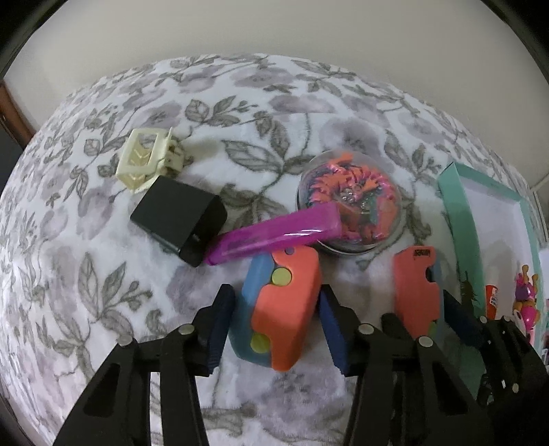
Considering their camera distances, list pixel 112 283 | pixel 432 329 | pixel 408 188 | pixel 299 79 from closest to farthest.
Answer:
pixel 432 329, pixel 112 283, pixel 408 188, pixel 299 79

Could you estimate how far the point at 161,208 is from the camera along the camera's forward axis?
0.11 m

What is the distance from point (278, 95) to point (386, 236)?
0.18 m

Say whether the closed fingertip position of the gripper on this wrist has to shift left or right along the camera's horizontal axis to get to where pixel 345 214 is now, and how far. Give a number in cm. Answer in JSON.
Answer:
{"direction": "right", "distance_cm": 4.2}

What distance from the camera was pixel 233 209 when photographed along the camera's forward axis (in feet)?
0.47

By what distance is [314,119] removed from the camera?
173mm

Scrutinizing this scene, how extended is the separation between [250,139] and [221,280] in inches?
4.66

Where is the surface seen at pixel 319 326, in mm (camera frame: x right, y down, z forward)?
(28, 56, 118)

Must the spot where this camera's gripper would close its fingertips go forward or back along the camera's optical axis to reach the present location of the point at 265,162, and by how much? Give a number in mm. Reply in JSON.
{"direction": "forward", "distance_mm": 28}

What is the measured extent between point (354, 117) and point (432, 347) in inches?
7.94

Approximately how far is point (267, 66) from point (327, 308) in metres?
0.30

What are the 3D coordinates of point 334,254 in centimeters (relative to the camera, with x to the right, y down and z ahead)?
(3.9, 1.2, 13.1)

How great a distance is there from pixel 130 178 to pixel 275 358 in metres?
0.16

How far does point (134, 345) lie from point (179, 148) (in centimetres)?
15.6

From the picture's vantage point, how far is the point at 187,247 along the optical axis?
107 mm

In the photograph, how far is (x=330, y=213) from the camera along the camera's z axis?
10.2 centimetres

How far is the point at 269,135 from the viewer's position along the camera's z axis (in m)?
0.17

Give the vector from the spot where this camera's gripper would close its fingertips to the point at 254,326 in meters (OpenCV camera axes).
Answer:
(-0.010, 0.011, -0.031)

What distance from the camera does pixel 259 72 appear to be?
0.21 meters

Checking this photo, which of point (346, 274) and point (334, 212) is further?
point (346, 274)

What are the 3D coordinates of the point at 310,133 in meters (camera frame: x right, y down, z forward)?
(0.032, -0.090, 0.170)

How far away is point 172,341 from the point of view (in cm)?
6.8

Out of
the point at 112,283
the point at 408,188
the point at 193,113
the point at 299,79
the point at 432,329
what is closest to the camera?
the point at 432,329

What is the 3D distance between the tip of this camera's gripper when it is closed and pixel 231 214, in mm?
58

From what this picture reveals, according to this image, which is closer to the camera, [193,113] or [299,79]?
[193,113]

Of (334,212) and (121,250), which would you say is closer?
(334,212)

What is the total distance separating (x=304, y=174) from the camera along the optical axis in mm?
128
